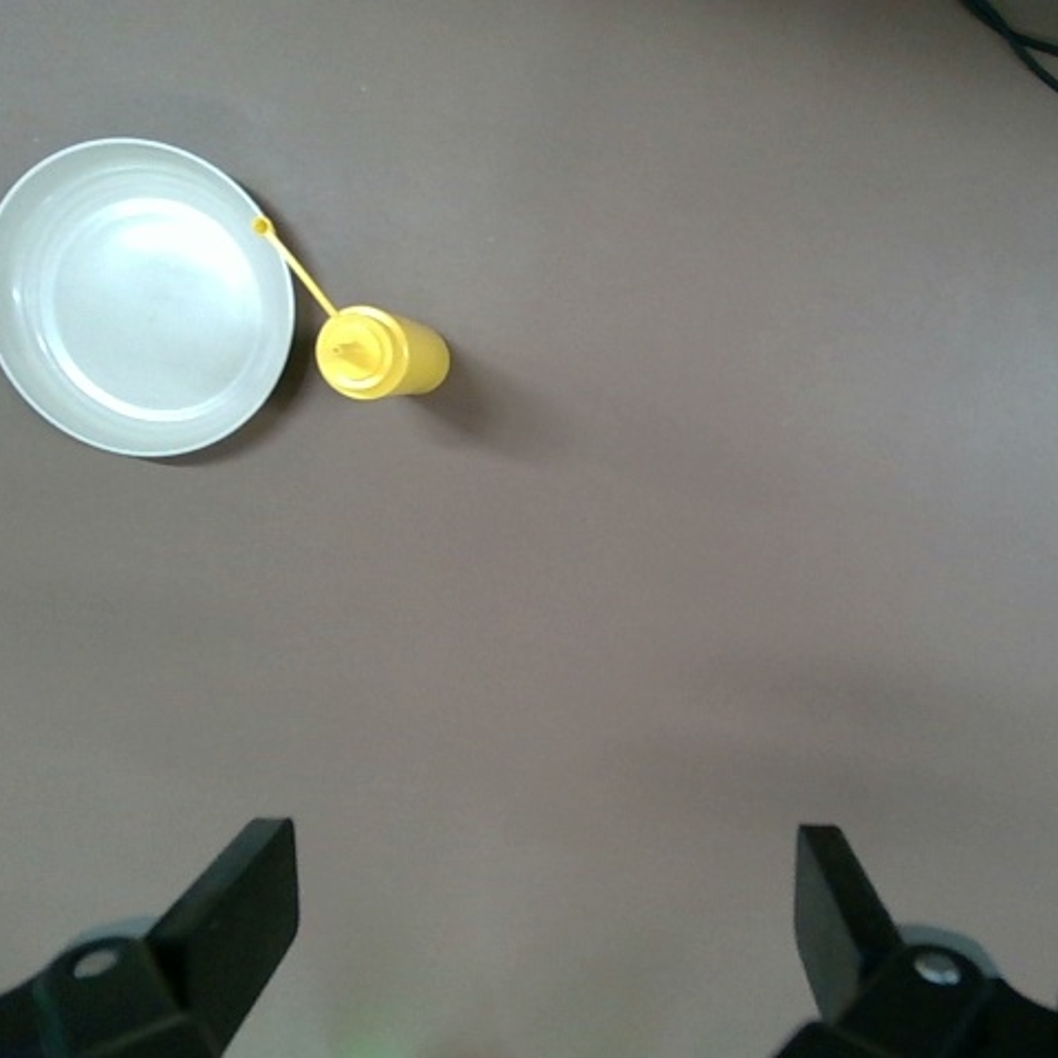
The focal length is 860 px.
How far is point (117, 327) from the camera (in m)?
0.563
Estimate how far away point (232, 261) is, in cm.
55.8
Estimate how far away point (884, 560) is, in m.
0.607
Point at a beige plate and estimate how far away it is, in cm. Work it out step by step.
Pixel: (137, 298)
Endpoints: (63, 151), (205, 445)
Size in pixels = sqrt((205 - 63)^2 + (445 - 151)^2) = 326 px
Physical size ≈ 19.9 cm
Distance = focal length * physical size / size in pixels = 860 * 19.9 / 326 = 52.5 cm
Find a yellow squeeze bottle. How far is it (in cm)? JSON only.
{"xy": [386, 355], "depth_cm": 43.5}
